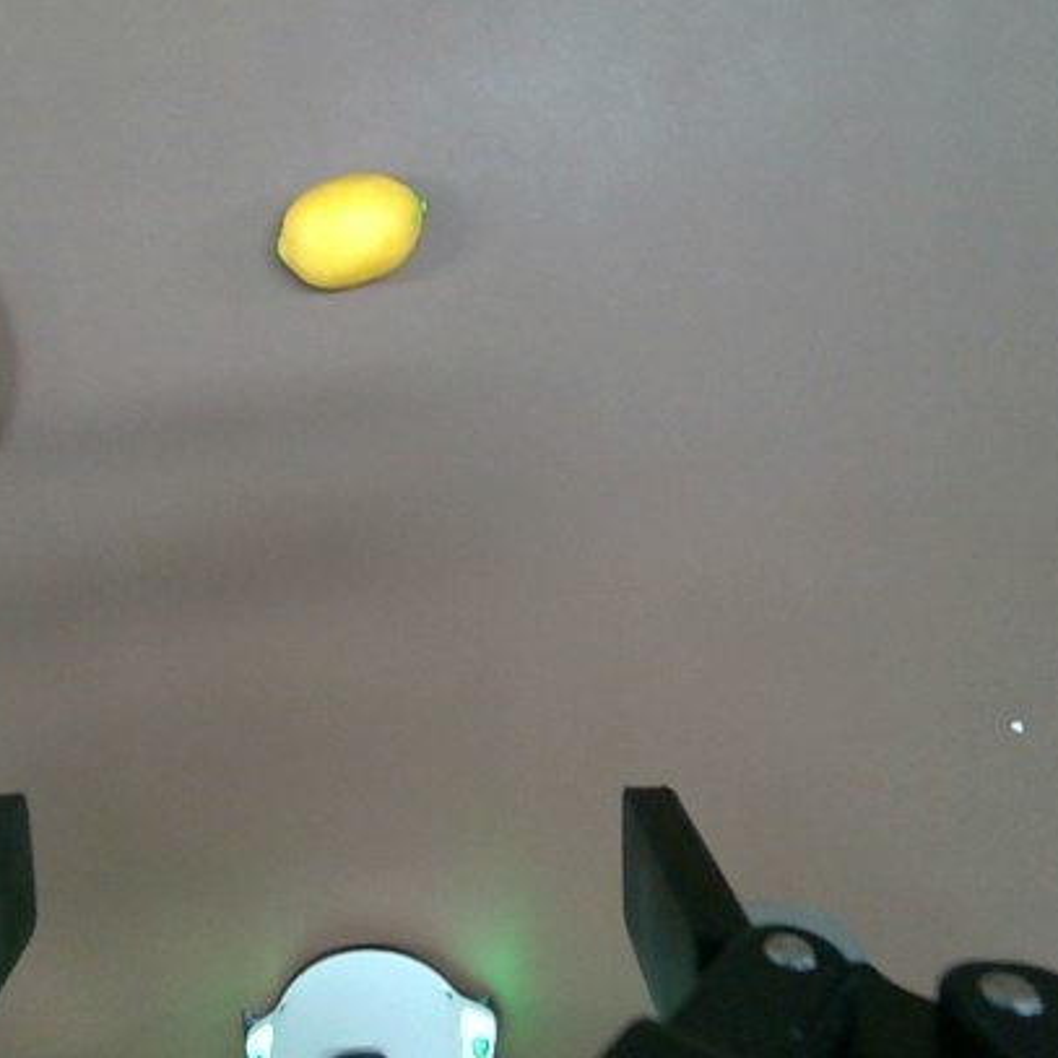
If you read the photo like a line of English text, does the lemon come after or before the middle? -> before
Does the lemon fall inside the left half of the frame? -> yes
